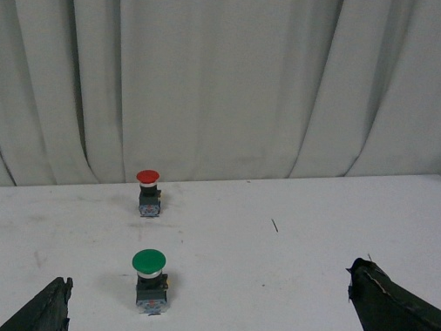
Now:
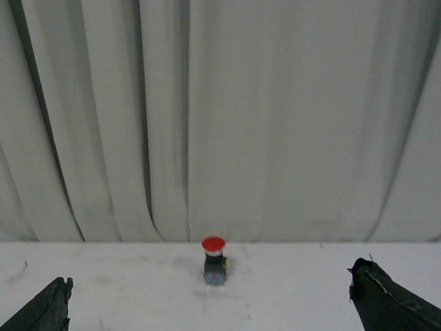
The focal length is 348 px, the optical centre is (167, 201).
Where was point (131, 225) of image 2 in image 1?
[64, 165]
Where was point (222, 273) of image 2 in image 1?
[157, 205]
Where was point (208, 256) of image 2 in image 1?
[143, 188]
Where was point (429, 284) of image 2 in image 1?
[335, 208]
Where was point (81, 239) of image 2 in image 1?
[11, 181]
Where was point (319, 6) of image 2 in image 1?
out of view
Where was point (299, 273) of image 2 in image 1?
[227, 205]
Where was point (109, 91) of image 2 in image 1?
[36, 15]
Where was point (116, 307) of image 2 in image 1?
[51, 240]
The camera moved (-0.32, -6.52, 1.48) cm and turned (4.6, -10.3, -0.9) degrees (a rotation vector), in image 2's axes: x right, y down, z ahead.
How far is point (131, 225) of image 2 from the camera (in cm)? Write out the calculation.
In image 1: (64, 165)
Lens distortion: small
Without the rotation = (64, 165) rotated by (-4.6, 10.3, 0.9) degrees = (130, 193)
Disparity in y = 193 - 225 = -32 px
Pixels from centre = 193 - 201 = -8 px
Depth = (focal length * move down - pixels from centre * move ahead) / disparity = (348 * (-6.52) - (-8) * 1.48) / (-32) = (-2268.96 - (-11.84)) / (-32) = -2257.12 / (-32) = 70.5 cm
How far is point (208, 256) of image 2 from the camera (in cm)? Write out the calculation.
In image 1: (143, 188)
Lens distortion: small
Without the rotation = (143, 188) rotated by (-4.6, 10.3, 0.9) degrees = (206, 216)
Disparity in y = 216 - 256 = -40 px
Pixels from centre = 216 - 201 = 15 px
Depth = (focal length * move down - pixels from centre * move ahead) / disparity = (348 * (-6.52) - 15 * 1.48) / (-40) = (-2268.96 - 22.2) / (-40) = -2291.16 / (-40) = 57.3 cm
